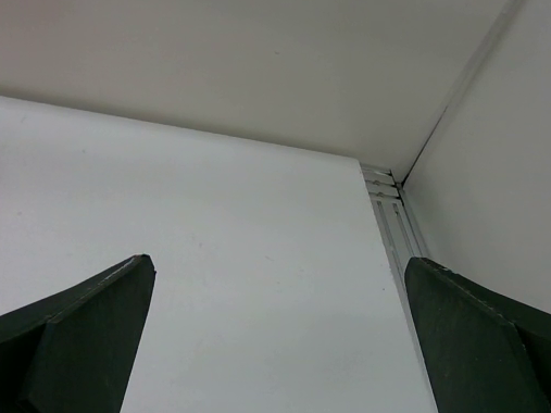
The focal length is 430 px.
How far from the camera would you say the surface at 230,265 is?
52.7 centimeters.
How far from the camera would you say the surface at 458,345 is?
10.5 centimeters.
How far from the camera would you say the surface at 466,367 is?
10.0 centimeters.
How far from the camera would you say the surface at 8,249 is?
46.2 centimeters.
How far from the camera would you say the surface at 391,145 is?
74.8 centimeters.
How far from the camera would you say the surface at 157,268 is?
49.7 centimeters.
